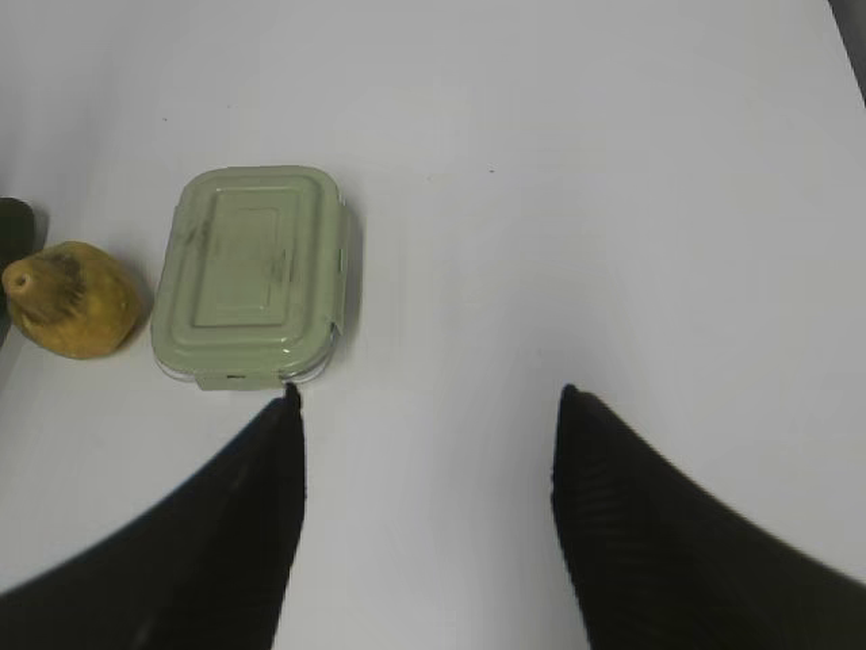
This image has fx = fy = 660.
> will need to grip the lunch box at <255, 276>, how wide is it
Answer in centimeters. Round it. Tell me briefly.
The true width of the lunch box at <255, 276> is 11 cm.
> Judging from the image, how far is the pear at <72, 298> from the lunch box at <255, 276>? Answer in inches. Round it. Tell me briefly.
Straight-line distance, the pear at <72, 298> to the lunch box at <255, 276>: 4 in.
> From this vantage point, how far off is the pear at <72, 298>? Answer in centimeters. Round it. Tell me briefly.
From the lens, the pear at <72, 298> is about 38 cm away.
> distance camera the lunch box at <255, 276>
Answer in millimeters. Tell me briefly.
From the viewpoint of this photo, the lunch box at <255, 276> is 384 mm away.
